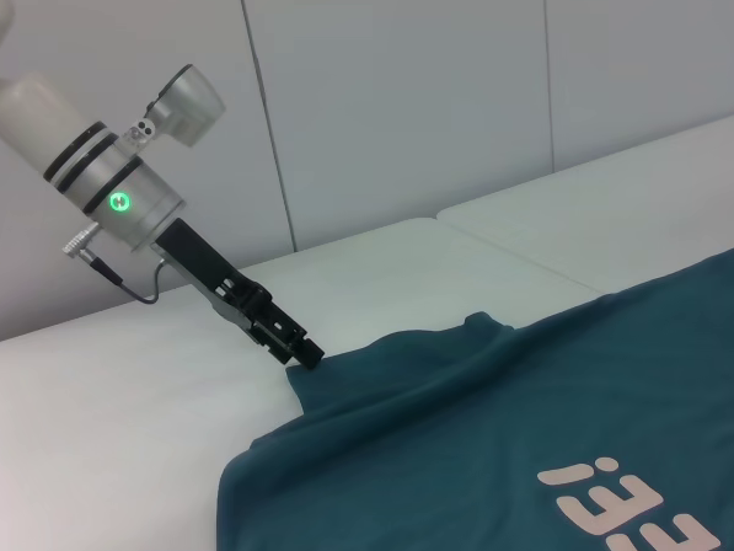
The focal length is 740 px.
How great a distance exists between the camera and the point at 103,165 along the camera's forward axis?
50.5cm

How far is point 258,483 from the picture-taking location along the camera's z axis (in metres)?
0.485

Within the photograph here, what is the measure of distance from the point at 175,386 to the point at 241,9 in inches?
16.11

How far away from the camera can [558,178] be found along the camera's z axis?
1000 millimetres

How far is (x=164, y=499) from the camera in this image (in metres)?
0.499

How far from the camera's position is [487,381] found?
56.1 cm

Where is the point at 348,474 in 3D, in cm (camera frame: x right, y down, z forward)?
(-1.2, 12.9, 48.7)

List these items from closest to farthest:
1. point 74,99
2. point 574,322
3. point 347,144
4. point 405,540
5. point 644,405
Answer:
point 405,540 < point 644,405 < point 574,322 < point 74,99 < point 347,144

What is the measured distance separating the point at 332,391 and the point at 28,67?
17.68 inches

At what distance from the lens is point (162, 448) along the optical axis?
55.6 cm

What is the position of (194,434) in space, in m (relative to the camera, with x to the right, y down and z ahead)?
(-0.129, 0.120, 0.565)

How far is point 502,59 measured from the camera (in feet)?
3.057

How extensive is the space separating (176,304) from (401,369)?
0.312 m

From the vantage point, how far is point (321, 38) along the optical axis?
2.748ft

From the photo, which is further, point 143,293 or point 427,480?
point 143,293

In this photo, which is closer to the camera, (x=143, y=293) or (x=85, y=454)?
(x=85, y=454)

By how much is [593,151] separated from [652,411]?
0.612m

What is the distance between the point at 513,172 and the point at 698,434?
578 mm

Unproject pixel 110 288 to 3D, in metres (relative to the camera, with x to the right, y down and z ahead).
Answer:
(-0.286, 0.014, 0.840)

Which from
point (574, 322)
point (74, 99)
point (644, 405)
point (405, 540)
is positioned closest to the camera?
point (405, 540)

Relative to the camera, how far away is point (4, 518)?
1.666ft

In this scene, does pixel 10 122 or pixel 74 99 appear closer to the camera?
pixel 10 122

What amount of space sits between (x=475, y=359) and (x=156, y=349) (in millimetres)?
312
